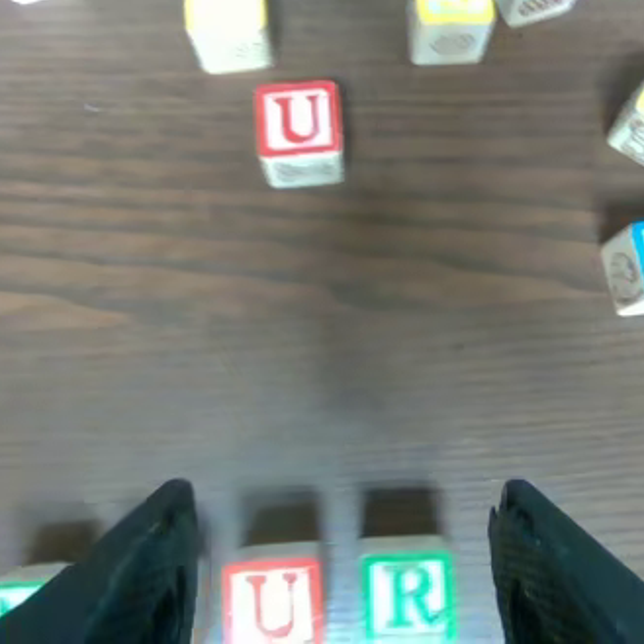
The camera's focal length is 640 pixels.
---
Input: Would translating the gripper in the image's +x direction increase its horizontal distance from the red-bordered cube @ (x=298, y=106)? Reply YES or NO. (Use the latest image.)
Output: YES.
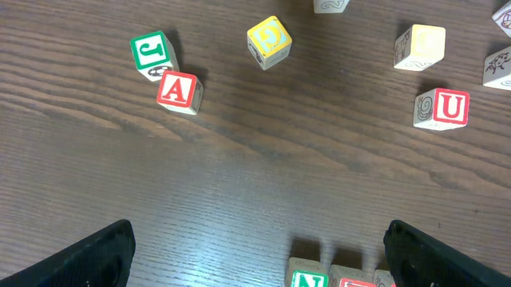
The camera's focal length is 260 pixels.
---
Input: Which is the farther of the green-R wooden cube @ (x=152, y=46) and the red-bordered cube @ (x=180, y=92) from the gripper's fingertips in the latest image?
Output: The green-R wooden cube.
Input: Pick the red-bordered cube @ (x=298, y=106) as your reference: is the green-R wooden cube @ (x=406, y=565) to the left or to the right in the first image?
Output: Right.
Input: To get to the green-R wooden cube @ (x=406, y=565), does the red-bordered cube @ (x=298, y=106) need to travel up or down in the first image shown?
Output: Down.
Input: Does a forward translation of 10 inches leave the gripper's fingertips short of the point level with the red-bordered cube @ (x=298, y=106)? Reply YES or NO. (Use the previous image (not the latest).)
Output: NO.
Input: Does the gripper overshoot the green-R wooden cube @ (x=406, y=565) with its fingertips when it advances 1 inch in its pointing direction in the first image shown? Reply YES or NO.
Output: NO.
